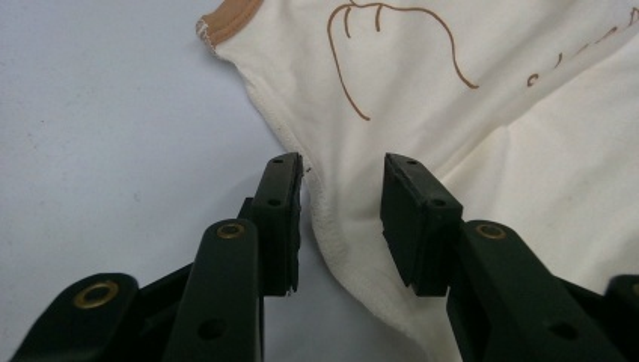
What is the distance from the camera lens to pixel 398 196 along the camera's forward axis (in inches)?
3.43

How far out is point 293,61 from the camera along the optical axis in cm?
12.2

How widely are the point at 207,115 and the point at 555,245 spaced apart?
131 mm

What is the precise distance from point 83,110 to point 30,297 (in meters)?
0.070

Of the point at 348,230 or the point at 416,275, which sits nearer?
the point at 416,275

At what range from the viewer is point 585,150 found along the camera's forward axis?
0.385 ft

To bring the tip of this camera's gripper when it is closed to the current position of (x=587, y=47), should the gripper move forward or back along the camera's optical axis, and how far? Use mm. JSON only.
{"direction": "forward", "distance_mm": 22}

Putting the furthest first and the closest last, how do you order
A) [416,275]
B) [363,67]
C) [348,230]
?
[363,67] → [348,230] → [416,275]

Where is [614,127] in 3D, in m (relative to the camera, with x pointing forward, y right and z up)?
(0.121, 0.111, 0.020)

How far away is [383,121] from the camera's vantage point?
11.6 cm

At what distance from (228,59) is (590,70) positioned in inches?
5.84

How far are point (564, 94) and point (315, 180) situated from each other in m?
0.109

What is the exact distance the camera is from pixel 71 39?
0.140m

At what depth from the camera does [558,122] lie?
4.88 inches

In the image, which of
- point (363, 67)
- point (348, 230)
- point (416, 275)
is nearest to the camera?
point (416, 275)

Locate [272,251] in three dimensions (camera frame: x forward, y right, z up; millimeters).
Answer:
(75, -11, -16)

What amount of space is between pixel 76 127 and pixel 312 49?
0.317 feet

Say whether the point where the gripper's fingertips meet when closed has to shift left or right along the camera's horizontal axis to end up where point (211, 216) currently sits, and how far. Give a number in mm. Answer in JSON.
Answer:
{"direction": "left", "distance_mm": 48}

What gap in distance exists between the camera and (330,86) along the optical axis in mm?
118

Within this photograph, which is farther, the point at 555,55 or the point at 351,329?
the point at 555,55

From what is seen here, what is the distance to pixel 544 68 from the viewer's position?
0.426 feet

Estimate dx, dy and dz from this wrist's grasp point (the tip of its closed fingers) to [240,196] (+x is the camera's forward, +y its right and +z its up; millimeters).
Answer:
(5, -39, 1)

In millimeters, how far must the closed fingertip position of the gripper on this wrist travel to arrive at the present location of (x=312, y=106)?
35

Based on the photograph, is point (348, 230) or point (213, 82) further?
point (213, 82)

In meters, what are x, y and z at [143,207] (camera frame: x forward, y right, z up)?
(0.115, -0.062, -0.010)

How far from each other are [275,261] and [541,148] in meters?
0.106

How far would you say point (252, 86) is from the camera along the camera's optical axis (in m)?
0.120
